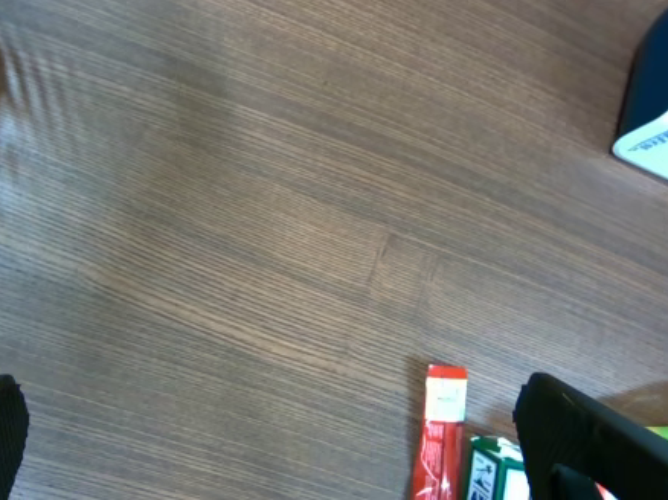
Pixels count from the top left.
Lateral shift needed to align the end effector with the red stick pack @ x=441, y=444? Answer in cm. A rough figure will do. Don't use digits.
Right ten centimetres.
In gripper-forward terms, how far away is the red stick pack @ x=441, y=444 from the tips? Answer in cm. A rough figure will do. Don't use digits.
Fourteen centimetres.
